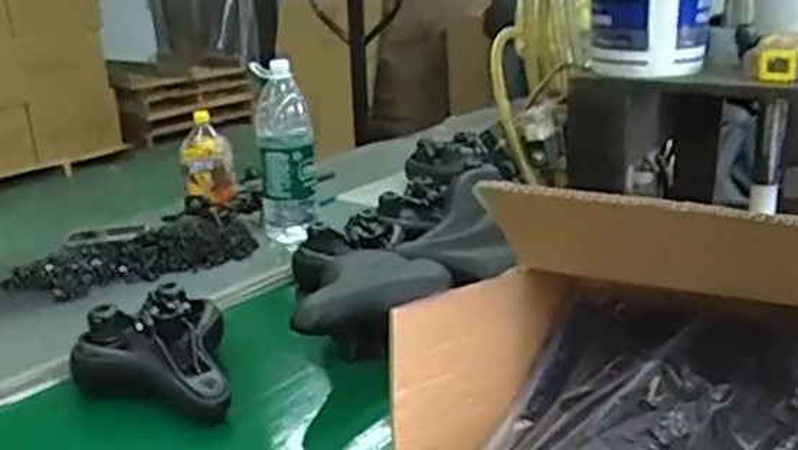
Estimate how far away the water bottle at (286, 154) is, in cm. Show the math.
Endpoints: (276, 58), (294, 247)
Real span ≈ 34.4 cm
Apparent span = √((294 - 276)² + (247 - 58)²) = 190 px
Focal length ≈ 800 px
Depth = focal length × real span / apparent span = 800 × 34.4 / 190 = 144.8 cm
